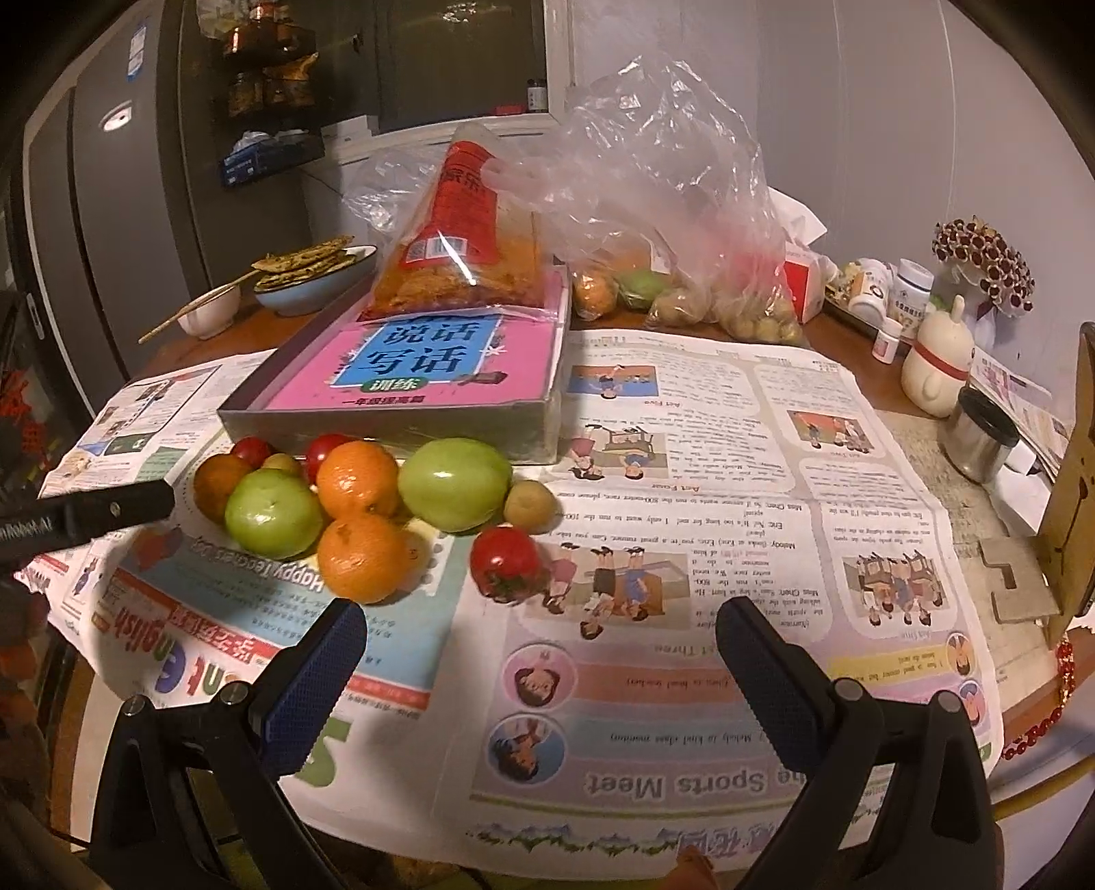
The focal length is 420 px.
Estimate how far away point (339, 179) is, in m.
1.025
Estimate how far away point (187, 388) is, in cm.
33.8
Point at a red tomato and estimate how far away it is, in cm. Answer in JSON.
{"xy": [507, 567], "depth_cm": 15.3}
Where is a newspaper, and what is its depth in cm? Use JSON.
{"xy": [575, 730], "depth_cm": 12.7}
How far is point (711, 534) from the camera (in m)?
0.185
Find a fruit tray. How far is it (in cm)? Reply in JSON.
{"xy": [401, 384], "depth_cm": 27.4}
